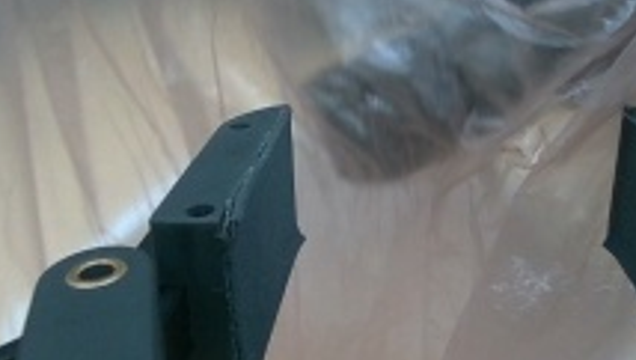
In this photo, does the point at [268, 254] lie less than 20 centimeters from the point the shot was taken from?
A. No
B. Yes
B
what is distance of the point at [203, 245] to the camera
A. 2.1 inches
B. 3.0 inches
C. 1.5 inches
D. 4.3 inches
B
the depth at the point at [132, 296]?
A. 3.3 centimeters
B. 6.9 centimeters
B
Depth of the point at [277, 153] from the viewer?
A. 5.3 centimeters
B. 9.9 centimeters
B
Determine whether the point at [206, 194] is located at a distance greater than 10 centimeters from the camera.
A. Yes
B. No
B
